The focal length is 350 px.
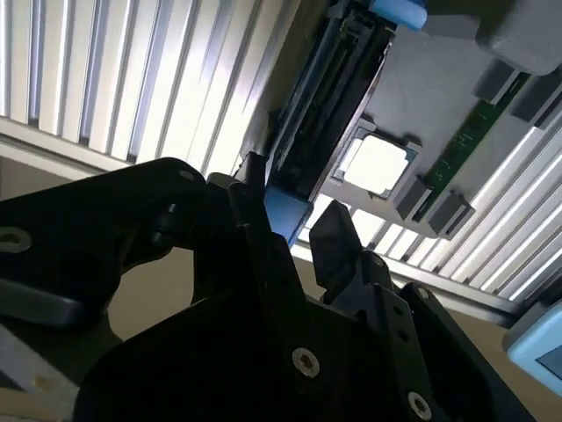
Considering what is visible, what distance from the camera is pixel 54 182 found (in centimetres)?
31.0

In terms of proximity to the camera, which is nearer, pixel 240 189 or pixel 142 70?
pixel 240 189

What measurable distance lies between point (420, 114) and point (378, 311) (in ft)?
0.71

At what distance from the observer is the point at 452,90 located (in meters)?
0.25

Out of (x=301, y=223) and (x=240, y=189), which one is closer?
(x=240, y=189)

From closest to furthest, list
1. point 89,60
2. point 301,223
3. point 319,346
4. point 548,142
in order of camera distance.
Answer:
point 319,346 < point 301,223 < point 89,60 < point 548,142

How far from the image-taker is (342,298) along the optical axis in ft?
0.36

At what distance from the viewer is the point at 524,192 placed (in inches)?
12.08

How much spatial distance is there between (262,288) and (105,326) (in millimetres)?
33

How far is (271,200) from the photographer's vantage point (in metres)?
0.13

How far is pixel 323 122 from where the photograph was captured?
0.12 meters

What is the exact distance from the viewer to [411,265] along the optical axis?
353 millimetres

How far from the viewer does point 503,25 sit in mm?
115

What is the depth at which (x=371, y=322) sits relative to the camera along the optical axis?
9.0 centimetres

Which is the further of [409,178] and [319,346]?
[409,178]

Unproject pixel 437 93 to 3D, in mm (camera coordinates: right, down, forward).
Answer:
(117, -86, 256)

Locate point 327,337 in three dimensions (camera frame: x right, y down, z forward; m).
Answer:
(0.012, 0.031, 0.083)

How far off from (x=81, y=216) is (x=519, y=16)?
0.14 m

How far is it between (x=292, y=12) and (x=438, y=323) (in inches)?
8.62

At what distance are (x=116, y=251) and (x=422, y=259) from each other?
0.33 meters

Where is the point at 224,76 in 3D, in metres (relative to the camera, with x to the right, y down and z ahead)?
(-0.041, -0.099, 0.260)

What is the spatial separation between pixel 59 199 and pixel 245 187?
56mm

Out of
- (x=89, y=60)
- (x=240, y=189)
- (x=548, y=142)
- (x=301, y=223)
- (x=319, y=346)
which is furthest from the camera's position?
(x=548, y=142)
